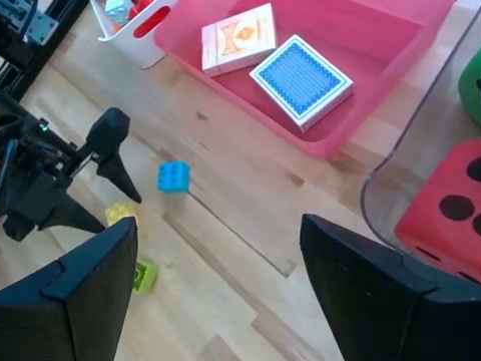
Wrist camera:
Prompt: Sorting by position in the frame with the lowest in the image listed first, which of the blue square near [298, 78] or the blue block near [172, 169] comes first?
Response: the blue block

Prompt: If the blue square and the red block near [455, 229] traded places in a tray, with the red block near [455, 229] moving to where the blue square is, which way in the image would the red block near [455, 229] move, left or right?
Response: left

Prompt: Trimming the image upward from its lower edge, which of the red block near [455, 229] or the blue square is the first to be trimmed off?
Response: the red block

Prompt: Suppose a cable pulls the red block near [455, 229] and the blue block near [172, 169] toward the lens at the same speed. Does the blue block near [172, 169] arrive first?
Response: no

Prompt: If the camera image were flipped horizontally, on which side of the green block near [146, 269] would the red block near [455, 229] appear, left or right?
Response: left

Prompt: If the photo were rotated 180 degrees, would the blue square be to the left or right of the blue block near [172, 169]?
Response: left

